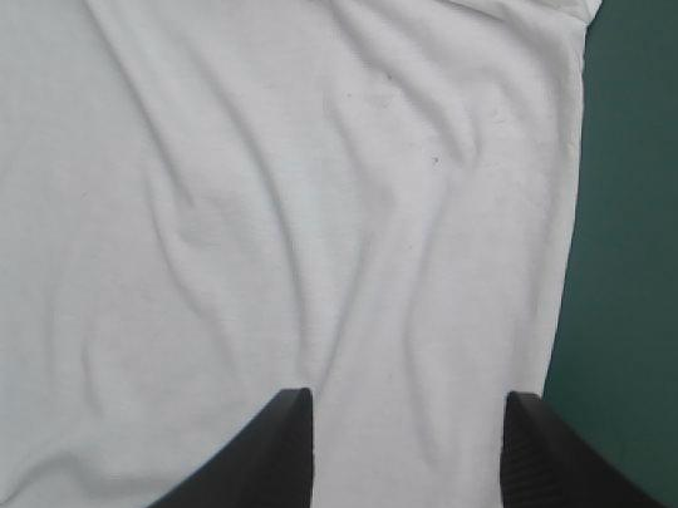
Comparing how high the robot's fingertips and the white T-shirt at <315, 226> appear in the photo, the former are lower.
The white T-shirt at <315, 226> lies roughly 24.6 cm from the fingertips.
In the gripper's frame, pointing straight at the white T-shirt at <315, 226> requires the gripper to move down.
